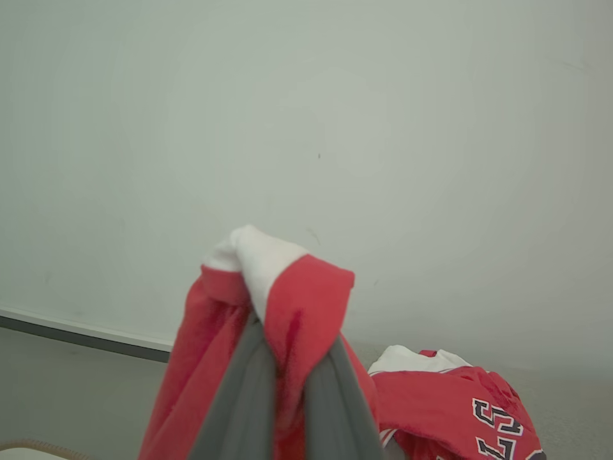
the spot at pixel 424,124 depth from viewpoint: 53.0cm
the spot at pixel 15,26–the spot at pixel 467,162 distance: 81.7cm
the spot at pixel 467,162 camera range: 53.8cm
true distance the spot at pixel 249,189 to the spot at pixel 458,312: 46.5cm
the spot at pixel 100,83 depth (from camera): 54.7cm
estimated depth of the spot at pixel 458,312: 60.2cm
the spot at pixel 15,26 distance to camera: 51.7cm
